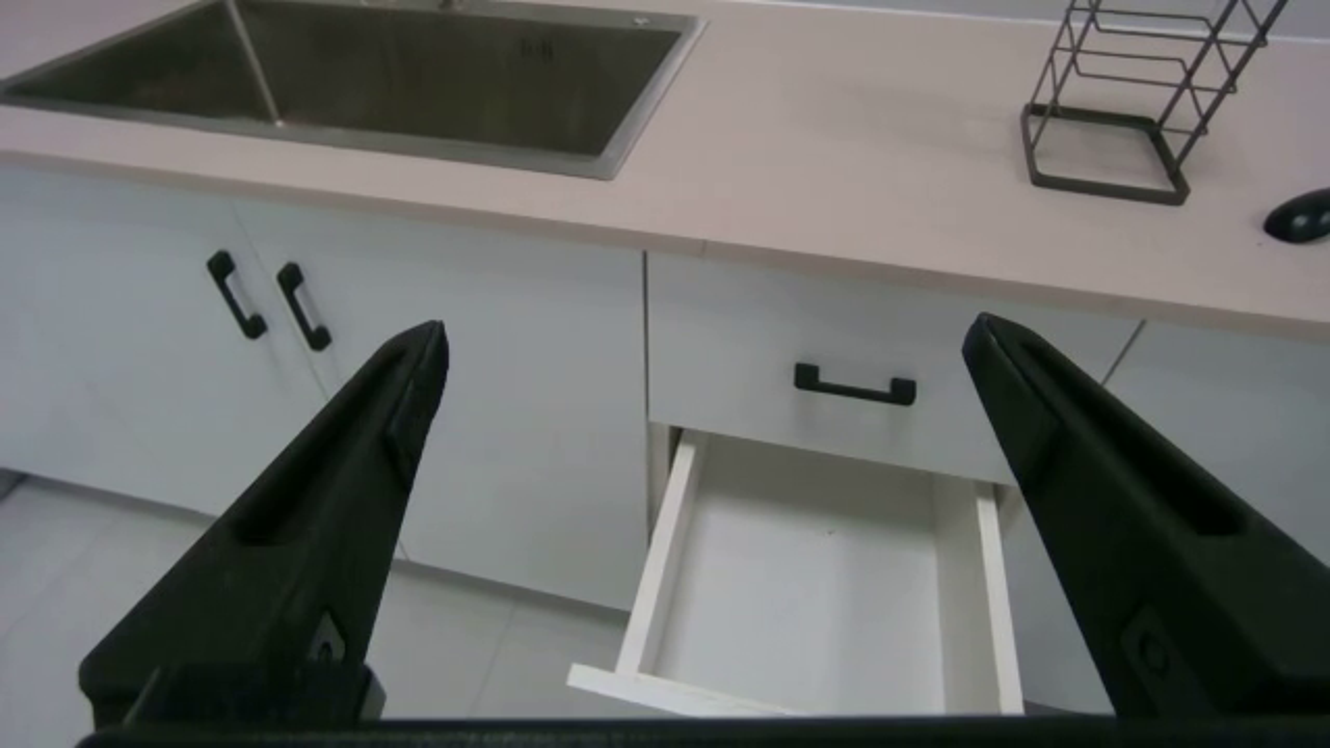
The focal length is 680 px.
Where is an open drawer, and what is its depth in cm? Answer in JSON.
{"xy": [832, 603], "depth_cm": 74.2}
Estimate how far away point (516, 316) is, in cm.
62.0
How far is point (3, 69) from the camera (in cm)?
74.8
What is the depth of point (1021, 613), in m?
0.782
